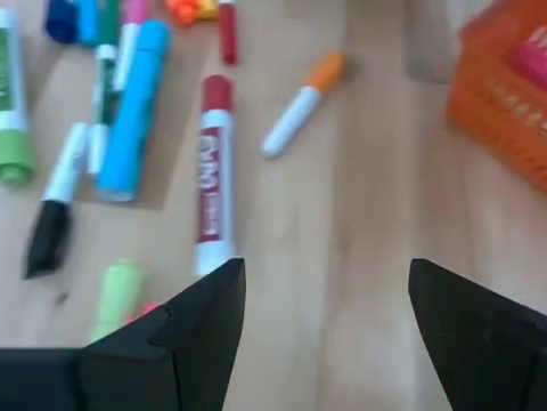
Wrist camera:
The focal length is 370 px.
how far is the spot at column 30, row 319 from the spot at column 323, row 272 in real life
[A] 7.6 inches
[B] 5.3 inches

B

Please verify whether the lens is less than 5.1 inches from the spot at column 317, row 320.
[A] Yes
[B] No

B

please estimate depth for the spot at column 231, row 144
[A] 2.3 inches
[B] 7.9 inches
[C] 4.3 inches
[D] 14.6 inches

B

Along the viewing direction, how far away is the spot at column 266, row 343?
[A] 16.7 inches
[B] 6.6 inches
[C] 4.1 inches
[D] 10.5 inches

B

